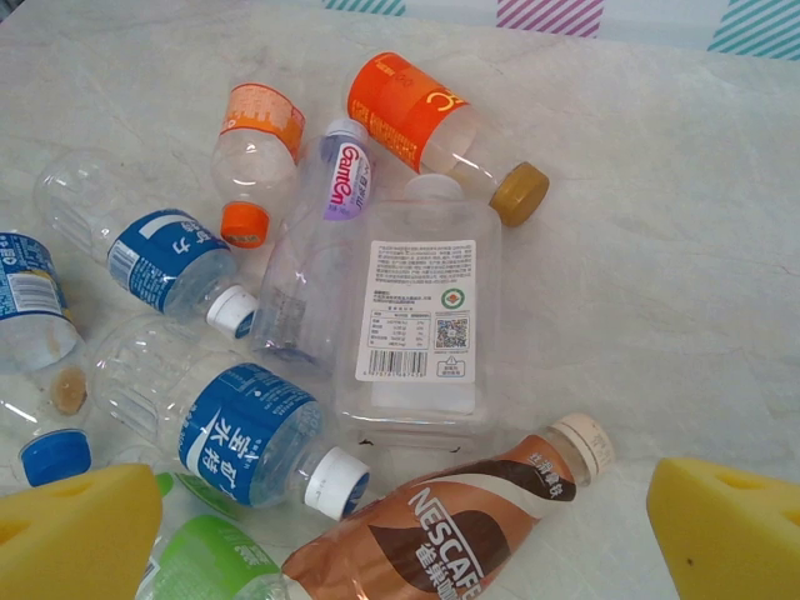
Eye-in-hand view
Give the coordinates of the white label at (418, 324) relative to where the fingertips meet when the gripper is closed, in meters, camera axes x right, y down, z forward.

(0.011, -0.023, 0.166)

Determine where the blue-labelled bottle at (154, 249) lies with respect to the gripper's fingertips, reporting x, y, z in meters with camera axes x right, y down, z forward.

(-0.146, -0.066, 0.201)

